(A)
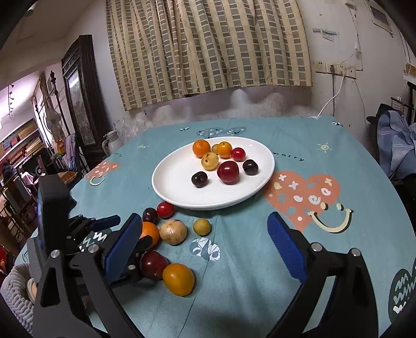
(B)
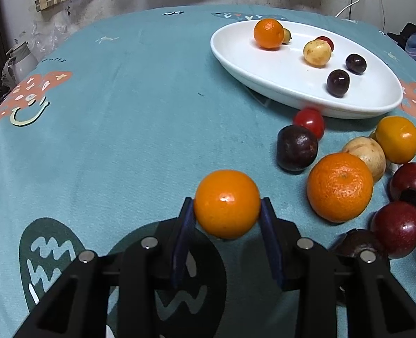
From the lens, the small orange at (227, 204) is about 11 cm away.
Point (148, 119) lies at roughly 18 cm from the camera.
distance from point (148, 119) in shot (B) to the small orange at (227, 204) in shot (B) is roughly 12 cm
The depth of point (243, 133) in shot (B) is 17 cm.
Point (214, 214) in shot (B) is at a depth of 11 cm.
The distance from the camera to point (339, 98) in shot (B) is 19 cm.
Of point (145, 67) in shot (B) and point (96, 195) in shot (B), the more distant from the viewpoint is point (145, 67) in shot (B).
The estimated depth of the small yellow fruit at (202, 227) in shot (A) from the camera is 22 cm.
